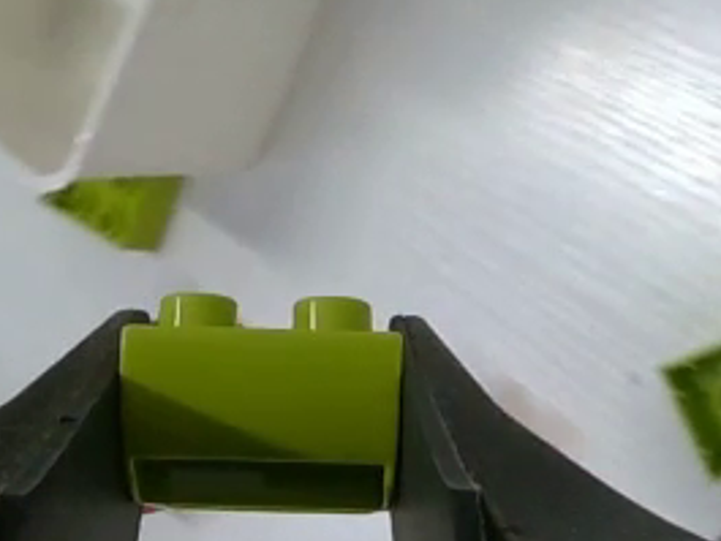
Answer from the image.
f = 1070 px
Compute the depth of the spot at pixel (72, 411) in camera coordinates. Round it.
approx. 10 centimetres
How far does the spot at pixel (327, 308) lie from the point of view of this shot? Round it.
approx. 14 centimetres
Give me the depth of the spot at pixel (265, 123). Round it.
approx. 36 centimetres
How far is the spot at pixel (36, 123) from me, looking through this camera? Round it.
approx. 35 centimetres
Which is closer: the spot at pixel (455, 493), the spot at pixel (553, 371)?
the spot at pixel (455, 493)
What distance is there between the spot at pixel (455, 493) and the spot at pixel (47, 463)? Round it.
approx. 3 centimetres
